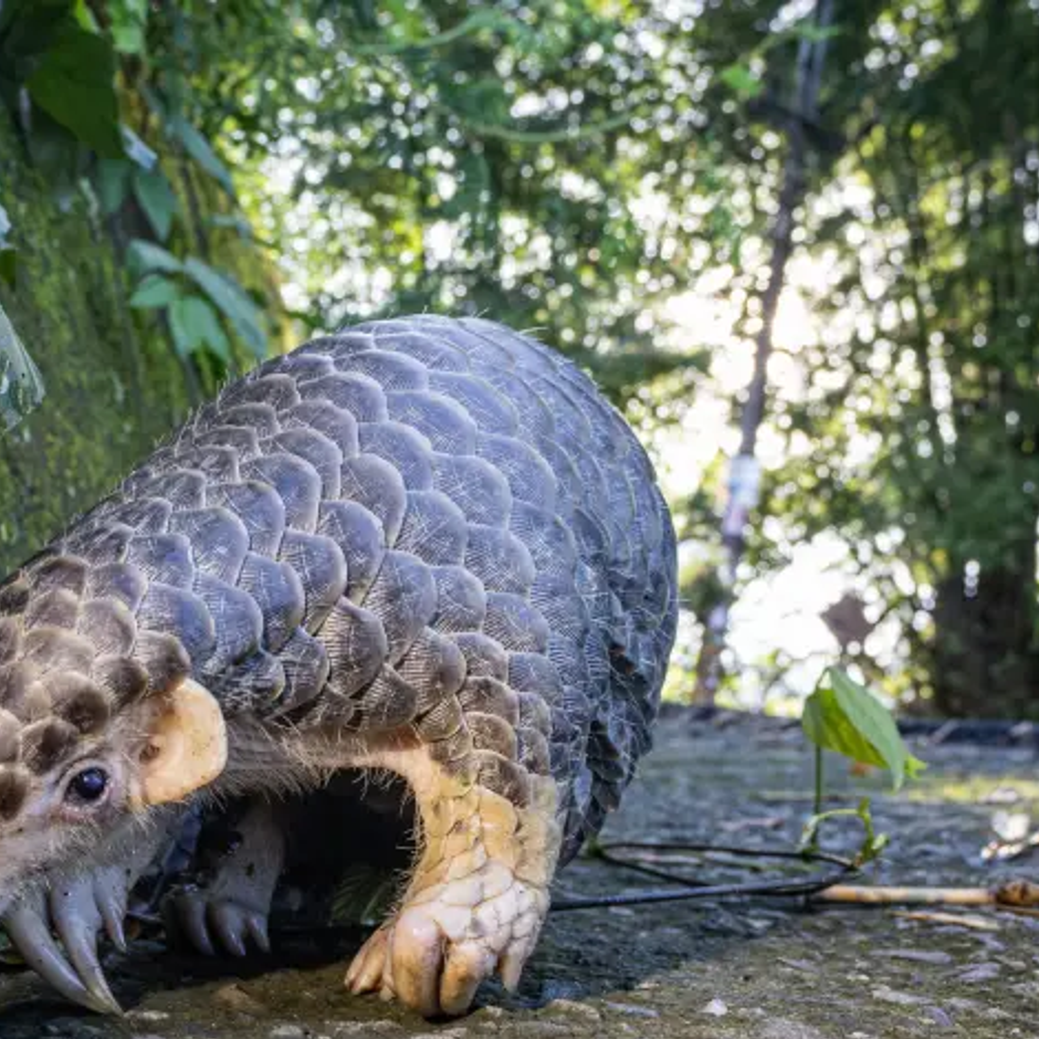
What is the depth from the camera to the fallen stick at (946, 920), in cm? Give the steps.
Edge pixels: (901, 912), (1000, 927)
True size across the line of sight ≈ 3.3 cm
Size in the image = √((1000 - 901)² + (927 - 912)²) = 100 px
Focal length ≈ 1450 px
Depth = focal length × true size / size in the image = 1450 × 3.3 / 100 = 47.9 cm
